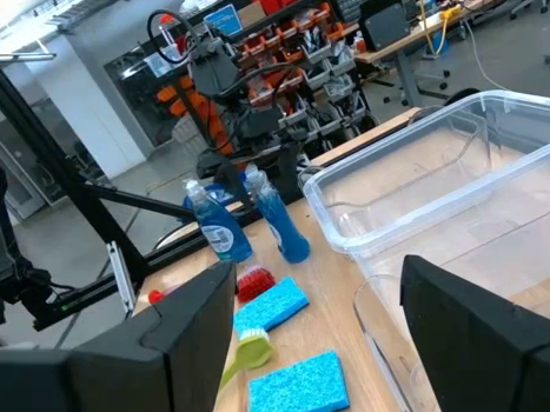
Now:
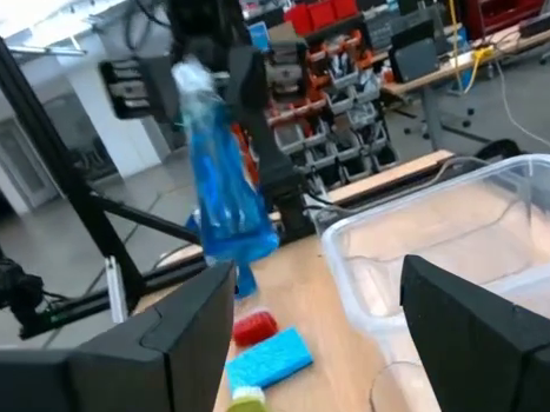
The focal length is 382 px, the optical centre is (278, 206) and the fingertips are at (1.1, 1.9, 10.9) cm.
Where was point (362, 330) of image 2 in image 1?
[340, 249]
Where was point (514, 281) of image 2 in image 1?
[459, 194]
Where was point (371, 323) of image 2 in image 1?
[348, 242]
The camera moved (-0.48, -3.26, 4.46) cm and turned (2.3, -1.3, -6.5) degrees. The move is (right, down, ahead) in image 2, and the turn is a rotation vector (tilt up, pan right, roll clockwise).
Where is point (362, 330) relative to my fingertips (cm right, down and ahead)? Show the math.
Same point in image 1: (340, 249)
Lens distortion: small
With the camera's turn undone = (340, 249) rotated by (-2.3, 1.3, 6.5) degrees = (343, 272)
Disparity in y = 272 − 330 = -58 px
Pixels from centre = 272 − 206 = 66 px
Depth = (focal length × move down − pixels from centre × move ahead) ÷ disparity = (382 × (-3.26) − 66 × 4.46) ÷ (-58) = (-1245.32 − 294.36) ÷ (-58) = -1539.68 ÷ (-58) = 26.5 cm
Right of the camera = (x − centre x) × depth ÷ focal length = (362 − 278) × 26.5 ÷ 382 = 5.8 cm
Down from the camera = (y − centre y) × depth ÷ focal length = (330 − 206) × 26.5 ÷ 382 = 8.6 cm
Offset = (right, down, depth) − fingertips = (5.8, 8.6, 26.5) − (1.1, 1.9, 10.9) = (4.7, 6.7, 15.6) cm
Between the fingers? no
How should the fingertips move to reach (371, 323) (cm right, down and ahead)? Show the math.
Same point in image 1: (348, 242)
Lens distortion: small
With the camera's turn undone = (348, 242) rotated by (-2.3, 1.3, 6.5) degrees = (352, 266)
Disparity in y = 266 − 323 = -57 px
Pixels from centre = 266 − 206 = 60 px
Depth = (focal length × move down − pixels from centre × move ahead) ÷ disparity = (382 × (-3.26) − 60 × 4.46) ÷ (-57) = (-1245.32 − 267.6) ÷ (-57) = -1512.92 ÷ (-57) = 26.5 cm
Right of the camera = (x − centre x) × depth ÷ focal length = (371 − 278) × 26.5 ÷ 382 = 6.5 cm
Down from the camera = (y − centre y) × depth ÷ focal length = (323 − 206) × 26.5 ÷ 382 = 8.1 cm
Offset = (right, down, depth) − fingertips = (6.5, 8.1, 26.5) − (1.1, 1.9, 10.9) = (5.4, 6.2, 15.6) cm
Between the fingers? no
